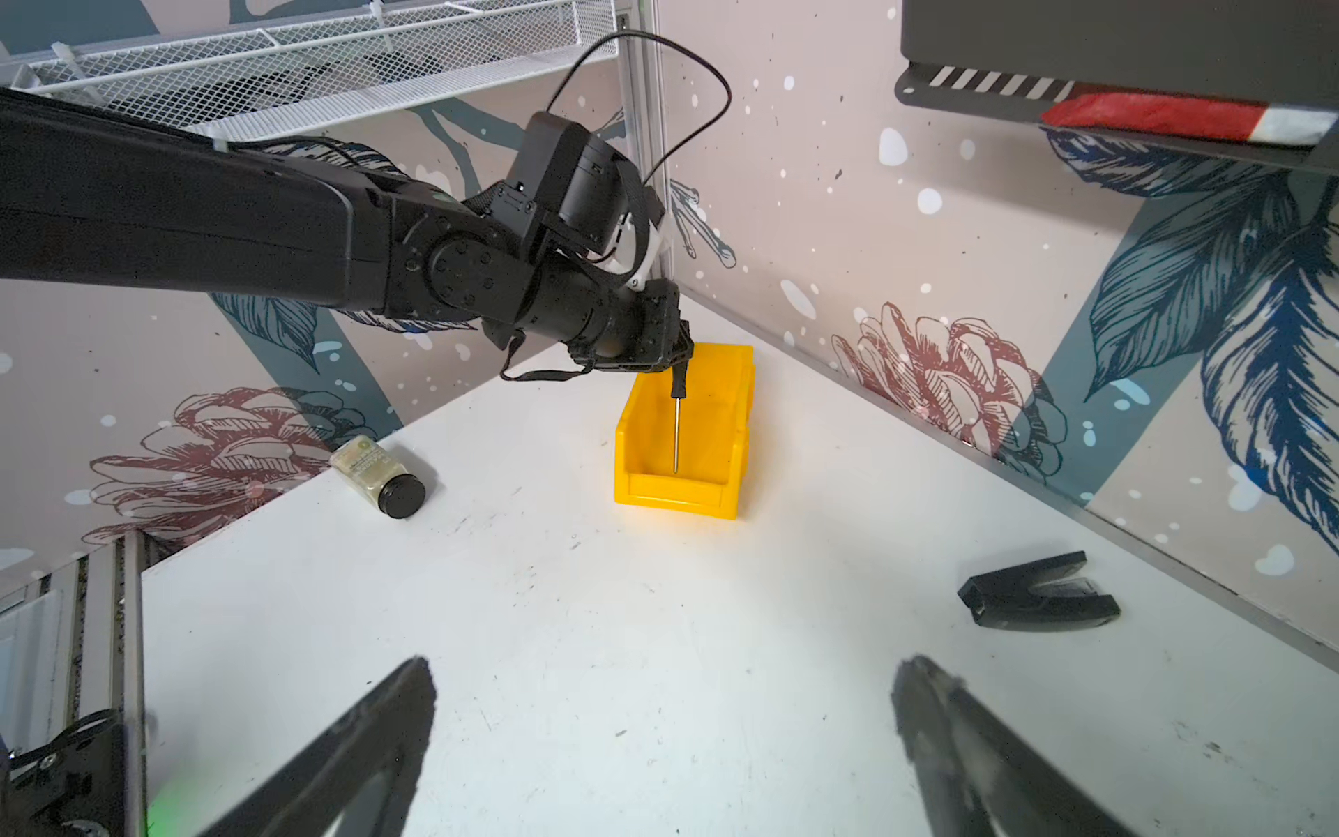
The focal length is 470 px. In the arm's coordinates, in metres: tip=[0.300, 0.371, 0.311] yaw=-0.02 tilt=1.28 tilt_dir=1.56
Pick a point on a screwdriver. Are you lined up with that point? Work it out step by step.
Screwdriver: at (677, 434)
Going straight down, the gripper lands: below the picture
Gap right in the picture ~ 0.006 m
Gap up in the picture ~ 0.327 m
Picture right, in the arm's axes = (cos(yaw), sin(yaw)) = (cos(-0.02), sin(-0.02)) = (1.000, -0.020)
Picture up, in the arm's axes = (-sin(yaw), cos(yaw)) = (0.020, 1.000)
Move = gap right * picture right + gap up * picture up = 0.006 * (1.000, -0.020) + 0.327 * (0.020, 1.000) = (0.013, 0.327) m
Target = tip + move = (0.300, 0.371) + (0.013, 0.327) = (0.313, 0.698) m
Distance to move = sqrt(0.013**2 + 0.327**2) = 0.327 m
Lined up (within 0.02 m)? 0.327 >= 0.02, so no
